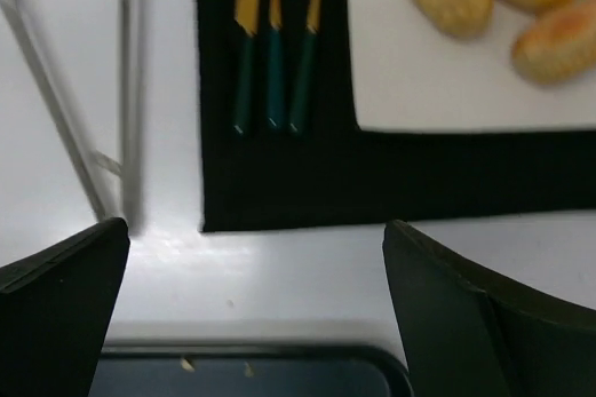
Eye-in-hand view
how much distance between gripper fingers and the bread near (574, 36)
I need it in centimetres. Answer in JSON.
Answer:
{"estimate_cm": 25.4}
